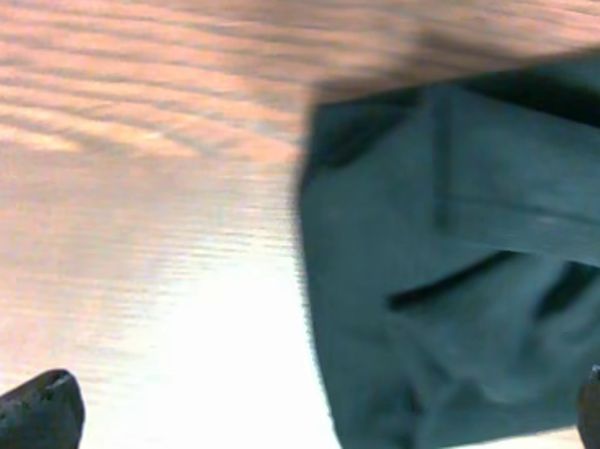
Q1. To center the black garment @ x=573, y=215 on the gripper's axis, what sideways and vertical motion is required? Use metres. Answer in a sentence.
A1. The sideways and vertical offset from the gripper's axis to the black garment @ x=573, y=215 is 0.124 metres right and 0.050 metres down.

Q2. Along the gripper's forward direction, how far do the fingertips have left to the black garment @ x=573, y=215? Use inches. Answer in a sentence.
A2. Along the gripper's pointing direction, the black garment @ x=573, y=215 lies ahead of the fingertips by 6.7 inches.

